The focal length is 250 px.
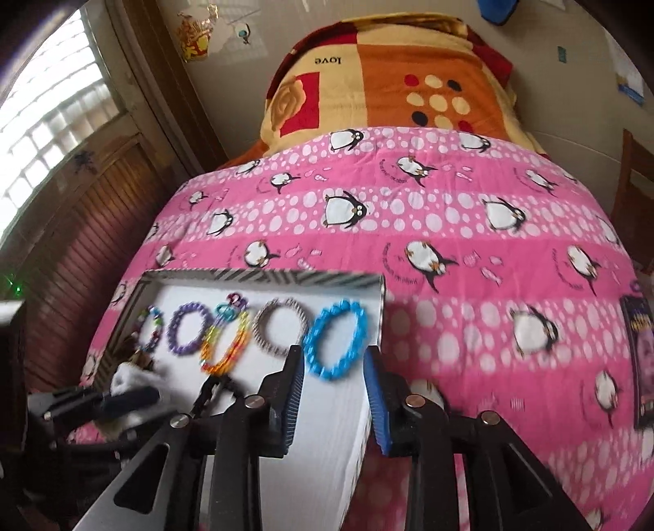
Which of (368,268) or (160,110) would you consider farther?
(160,110)

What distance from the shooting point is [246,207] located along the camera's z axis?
13.65 inches

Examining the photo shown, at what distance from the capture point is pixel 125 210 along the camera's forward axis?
0.45 meters

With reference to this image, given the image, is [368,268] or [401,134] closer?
[368,268]

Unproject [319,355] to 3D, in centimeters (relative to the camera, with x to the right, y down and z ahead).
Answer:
(-0.8, 5.4, 20.3)

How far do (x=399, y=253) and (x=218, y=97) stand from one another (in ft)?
2.35

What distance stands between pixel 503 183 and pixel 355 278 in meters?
0.24

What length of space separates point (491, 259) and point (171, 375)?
1.154ft

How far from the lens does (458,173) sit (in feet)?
0.87

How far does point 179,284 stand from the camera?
0.29 metres

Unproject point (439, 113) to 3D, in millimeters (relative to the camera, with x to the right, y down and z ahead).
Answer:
(180, -288, 308)

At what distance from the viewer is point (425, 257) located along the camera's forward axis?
23.5 cm

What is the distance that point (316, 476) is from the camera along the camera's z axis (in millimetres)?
147

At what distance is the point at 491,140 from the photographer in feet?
0.89

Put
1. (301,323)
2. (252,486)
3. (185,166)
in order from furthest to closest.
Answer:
(185,166) → (301,323) → (252,486)

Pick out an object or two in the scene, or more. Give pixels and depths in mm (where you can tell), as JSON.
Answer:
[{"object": "pink penguin bedspread", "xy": [470, 229], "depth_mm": 233}, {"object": "blue bead bracelet", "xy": [335, 343]}, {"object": "orange blanket", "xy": [393, 78], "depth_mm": 321}]

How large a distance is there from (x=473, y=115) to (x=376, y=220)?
11.08 inches

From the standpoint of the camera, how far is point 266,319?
0.23 metres
